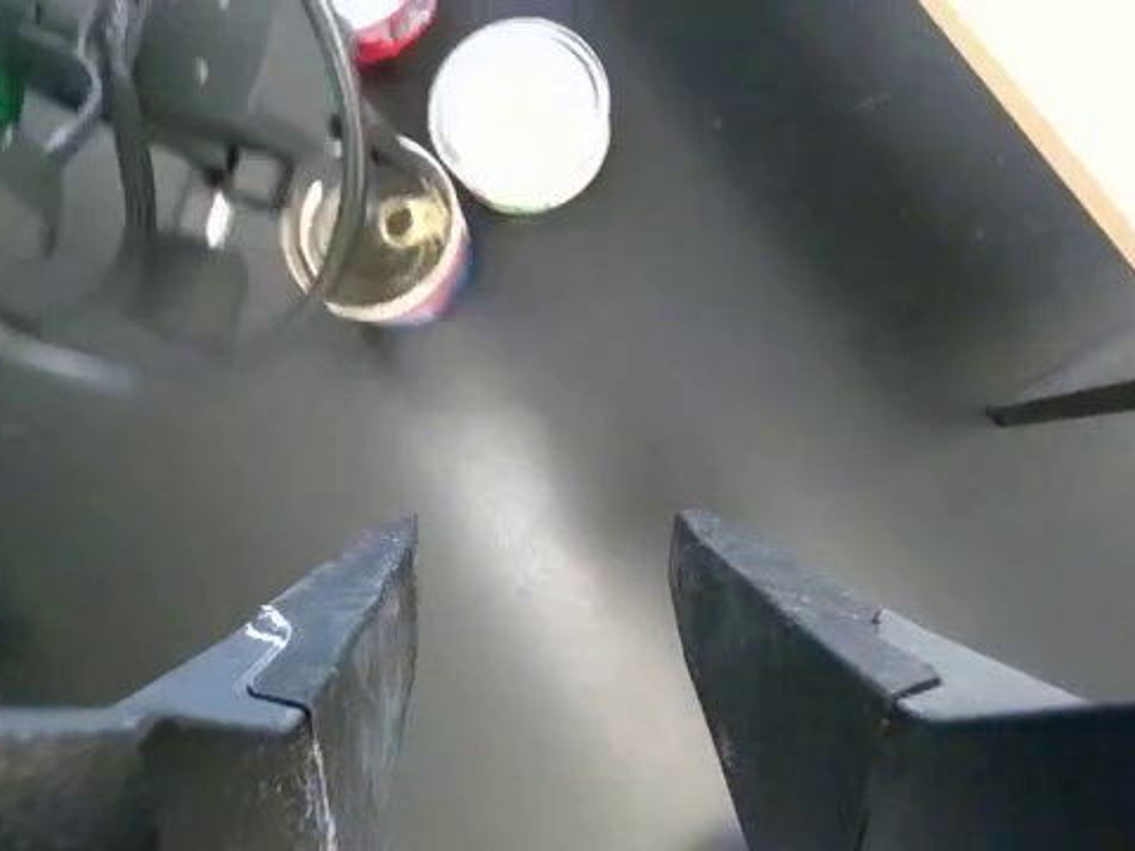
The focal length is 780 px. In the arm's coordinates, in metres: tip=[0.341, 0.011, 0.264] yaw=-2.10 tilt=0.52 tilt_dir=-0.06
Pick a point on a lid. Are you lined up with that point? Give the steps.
Lid: at (523, 86)
Going straight down, the gripper lands at: (663, 518)
Error right in the picture ~ -0.058 m
Error up in the picture ~ 0.202 m
Picture right, in the arm's axes = (cos(yaw), sin(yaw)) = (cos(-2.10), sin(-2.10)) = (-0.505, -0.863)
Picture up, in the arm's axes = (-sin(yaw), cos(yaw)) = (0.863, -0.505)
Move = error right * picture right + error up * picture up = -0.058 * (-0.505, -0.863) + 0.202 * (0.863, -0.505) = (0.204, -0.052) m
Goal = tip + move = (0.341, 0.011) + (0.204, -0.052) = (0.545, -0.041) m
Length of the move = sqrt(0.204**2 + (-0.052)**2) = 0.211 m
Lined up (within 0.02 m)? 0.211 >= 0.02, so no
